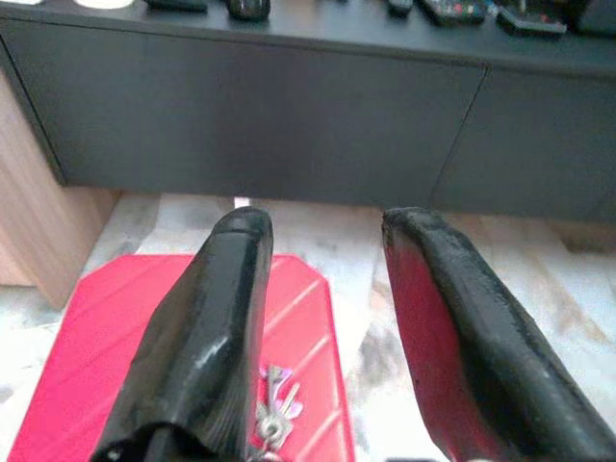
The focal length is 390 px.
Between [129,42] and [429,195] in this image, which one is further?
[429,195]

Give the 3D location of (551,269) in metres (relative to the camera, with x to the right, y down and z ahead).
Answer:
(0.674, 0.111, 1.058)

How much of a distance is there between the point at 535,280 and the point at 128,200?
45.21 inches

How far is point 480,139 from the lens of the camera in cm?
68.7

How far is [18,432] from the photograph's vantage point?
290 millimetres

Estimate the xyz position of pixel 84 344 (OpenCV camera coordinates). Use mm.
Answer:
(-197, 102, 343)

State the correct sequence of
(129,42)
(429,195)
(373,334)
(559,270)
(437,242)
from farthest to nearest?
(559,270) > (373,334) > (429,195) > (129,42) > (437,242)

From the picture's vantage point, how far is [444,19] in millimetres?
677

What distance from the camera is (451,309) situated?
0.06 metres

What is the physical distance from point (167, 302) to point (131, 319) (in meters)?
0.34

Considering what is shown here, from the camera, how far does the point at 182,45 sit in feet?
1.91

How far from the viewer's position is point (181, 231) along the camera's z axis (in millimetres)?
1057

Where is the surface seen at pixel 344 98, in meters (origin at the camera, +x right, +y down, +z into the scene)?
(0.061, -0.212, 0.633)

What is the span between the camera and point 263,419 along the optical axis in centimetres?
30.7

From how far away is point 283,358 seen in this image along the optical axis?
35.3 centimetres

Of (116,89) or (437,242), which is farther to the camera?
(116,89)

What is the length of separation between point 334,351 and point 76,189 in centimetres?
72.9

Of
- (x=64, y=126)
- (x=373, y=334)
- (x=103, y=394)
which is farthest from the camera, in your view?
(x=373, y=334)

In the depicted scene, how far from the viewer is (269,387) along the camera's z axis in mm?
326

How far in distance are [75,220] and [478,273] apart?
0.94m

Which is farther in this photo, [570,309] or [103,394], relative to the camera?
[570,309]

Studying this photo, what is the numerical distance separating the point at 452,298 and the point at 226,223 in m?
0.04

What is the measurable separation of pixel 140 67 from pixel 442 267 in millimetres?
652
